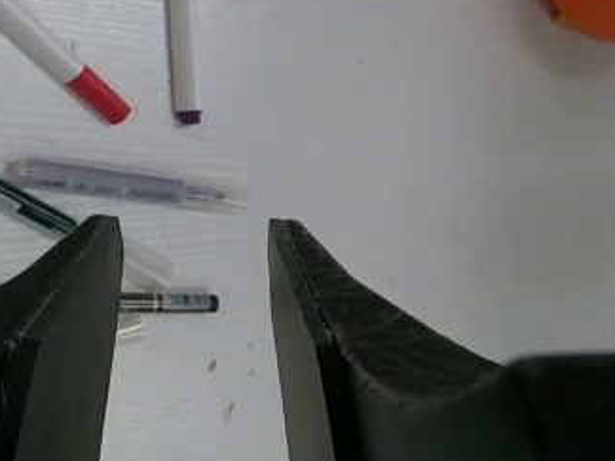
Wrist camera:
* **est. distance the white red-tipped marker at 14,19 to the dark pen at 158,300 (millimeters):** 146
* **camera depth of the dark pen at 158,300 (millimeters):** 355
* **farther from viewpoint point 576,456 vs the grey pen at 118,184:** grey pen at 118,184
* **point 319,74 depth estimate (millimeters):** 406
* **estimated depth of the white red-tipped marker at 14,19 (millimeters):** 296
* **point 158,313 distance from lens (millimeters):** 361
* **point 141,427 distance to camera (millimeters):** 363
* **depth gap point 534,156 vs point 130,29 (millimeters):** 197
